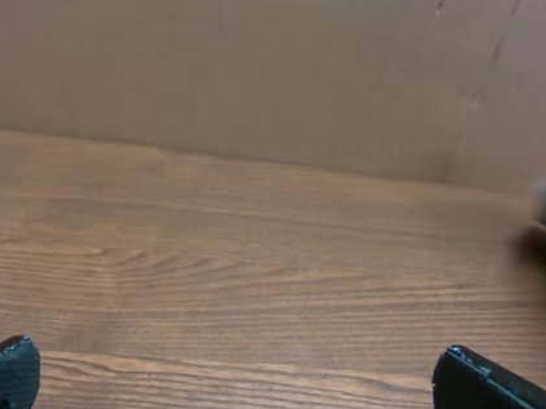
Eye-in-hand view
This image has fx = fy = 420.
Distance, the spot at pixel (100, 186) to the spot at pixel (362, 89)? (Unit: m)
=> 0.370 m.
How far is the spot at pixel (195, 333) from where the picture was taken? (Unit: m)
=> 0.316 m.
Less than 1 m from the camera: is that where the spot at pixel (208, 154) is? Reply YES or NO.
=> YES.
